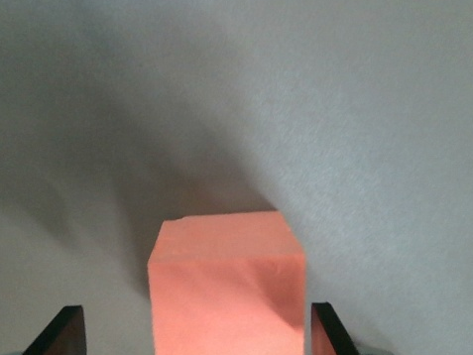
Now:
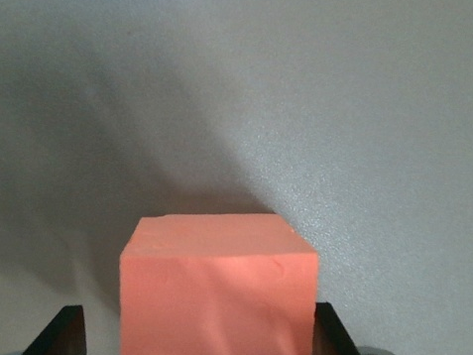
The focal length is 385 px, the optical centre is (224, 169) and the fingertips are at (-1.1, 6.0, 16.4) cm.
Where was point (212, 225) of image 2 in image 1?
[222, 225]
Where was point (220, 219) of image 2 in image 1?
[228, 220]
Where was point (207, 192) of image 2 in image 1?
[218, 190]
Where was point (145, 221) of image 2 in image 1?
[166, 225]
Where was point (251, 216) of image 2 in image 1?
[255, 215]
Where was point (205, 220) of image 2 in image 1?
[217, 220]
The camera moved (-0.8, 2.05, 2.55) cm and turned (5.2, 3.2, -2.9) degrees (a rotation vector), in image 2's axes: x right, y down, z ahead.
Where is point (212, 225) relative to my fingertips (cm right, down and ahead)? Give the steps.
In image 1: (222, 225)
Lens distortion: small
Without the rotation = (222, 225) rotated by (-5.2, -3.2, 2.9) degrees = (196, 261)
Disparity in y = 261 - 225 = 36 px
Pixels from centre = 261 - 169 = 92 px
Depth = (focal length · move down - pixels from centre · move ahead) / disparity = (385 · 2.05 - 92 · 2.55) / 36 = (789.25 - 234.6) / 36 = 554.65 / 36 = 15.4 cm
Right of the camera = (x - centre x) · depth / focal length = (212 - 224) · 15.4 / 385 = -0.5 cm
Down from the camera = (y - centre y) · depth / focal length = (225 - 169) · 15.4 / 385 = 2.2 cm
Offset = (right, down, depth) - fingertips = (-0.5, 2.2, 15.4) - (-1.1, 6.0, 16.4) = (0.6, -3.8, -1.0) cm
Would closing now pinch that exact spot? no
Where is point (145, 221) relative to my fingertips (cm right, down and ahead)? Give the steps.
In image 1: (166, 225)
Lens distortion: small
Without the rotation = (166, 225) rotated by (-5.2, -3.2, 2.9) degrees = (139, 258)
Disparity in y = 258 - 221 = 37 px
Pixels from centre = 258 - 169 = 89 px
Depth = (focal length · move down - pixels from centre · move ahead) / disparity = (385 · 2.05 - 89 · 2.55) / 37 = (789.25 - 226.95) / 37 = 562.3 / 37 = 15.2 cm
Right of the camera = (x - centre x) · depth / focal length = (145 - 224) · 15.2 / 385 = -3.1 cm
Down from the camera = (y - centre y) · depth / focal length = (221 - 169) · 15.2 / 385 = 2.1 cm
Offset = (right, down, depth) - fingertips = (-3.1, 2.1, 15.2) - (-1.1, 6.0, 16.4) = (-2.0, -3.9, -1.2) cm
Would closing now pinch that exact spot? no
